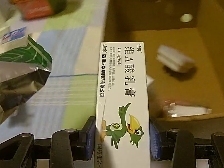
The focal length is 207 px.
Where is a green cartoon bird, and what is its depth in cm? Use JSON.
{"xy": [116, 127], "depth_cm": 12.5}
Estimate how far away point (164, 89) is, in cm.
39.0
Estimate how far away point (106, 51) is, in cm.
15.7
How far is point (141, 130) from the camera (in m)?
0.124
